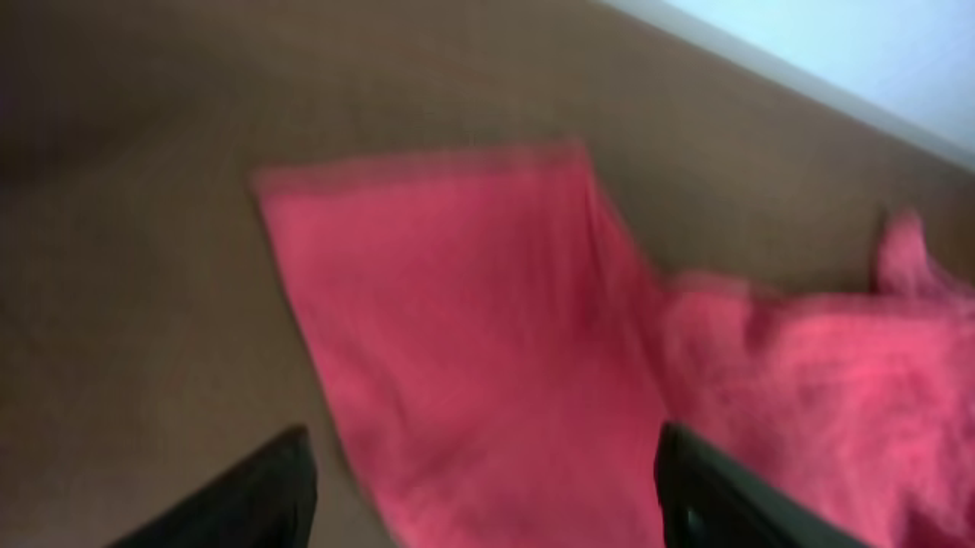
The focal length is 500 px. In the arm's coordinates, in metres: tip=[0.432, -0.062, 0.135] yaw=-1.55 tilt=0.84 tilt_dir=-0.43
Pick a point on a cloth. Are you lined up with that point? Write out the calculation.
Cloth: pixel (512, 350)
Where the gripper would land, going straight down: (345, 428)
Gap right in the image ≈ 0.087 m
Gap up in the image ≈ 0.040 m
Image right, in the arm's axes = (cos(yaw), sin(yaw)) = (cos(-1.55), sin(-1.55)) = (0.021, -1.000)
Image up, in the arm's axes = (-sin(yaw), cos(yaw)) = (1.000, 0.021)
Move = gap right × image right + gap up × image up = 0.087 × (0.021, -1.000) + 0.040 × (1.000, 0.021) = (0.042, -0.086) m
Goal = tip + move = (0.432, -0.062) + (0.042, -0.086) = (0.474, -0.148) m
Distance to move = √(0.042² + (-0.086)²) = 0.096 m
Lined up (within 0.02 m)? 0.096 ≥ 0.02, so no
